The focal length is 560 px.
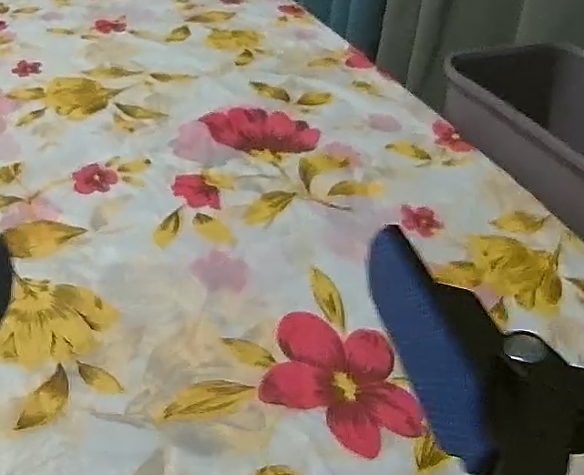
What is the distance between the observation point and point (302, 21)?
1.921 ft

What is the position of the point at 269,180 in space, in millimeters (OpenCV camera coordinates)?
(-15, -37, 362)

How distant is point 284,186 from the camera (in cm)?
35.8

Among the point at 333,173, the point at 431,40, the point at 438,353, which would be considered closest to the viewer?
the point at 438,353

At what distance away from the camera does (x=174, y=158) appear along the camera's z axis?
14.39 inches

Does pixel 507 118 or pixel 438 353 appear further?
pixel 507 118

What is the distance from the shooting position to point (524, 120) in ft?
1.259

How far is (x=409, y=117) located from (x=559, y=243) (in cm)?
17.3

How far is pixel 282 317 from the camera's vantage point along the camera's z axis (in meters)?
0.279

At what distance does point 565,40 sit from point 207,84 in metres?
0.407

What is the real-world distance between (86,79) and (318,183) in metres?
0.221

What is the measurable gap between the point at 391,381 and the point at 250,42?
0.387m

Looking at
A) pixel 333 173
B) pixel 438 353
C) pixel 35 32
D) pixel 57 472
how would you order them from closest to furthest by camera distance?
pixel 438 353, pixel 57 472, pixel 333 173, pixel 35 32

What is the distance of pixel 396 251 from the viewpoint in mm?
113

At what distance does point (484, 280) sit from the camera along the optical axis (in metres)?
0.317

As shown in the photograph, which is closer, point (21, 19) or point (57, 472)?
point (57, 472)

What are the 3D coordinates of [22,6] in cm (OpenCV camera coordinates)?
(-30.5, -25.4, 53.6)

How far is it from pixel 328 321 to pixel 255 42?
13.66 inches

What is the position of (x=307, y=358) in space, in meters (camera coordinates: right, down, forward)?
(0.009, 0.058, 0.261)

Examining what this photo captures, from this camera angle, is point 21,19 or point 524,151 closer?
point 524,151

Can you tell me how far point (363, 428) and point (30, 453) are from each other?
13.9 cm

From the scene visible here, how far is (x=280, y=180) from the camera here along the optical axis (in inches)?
14.22

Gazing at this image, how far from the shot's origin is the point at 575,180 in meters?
0.359
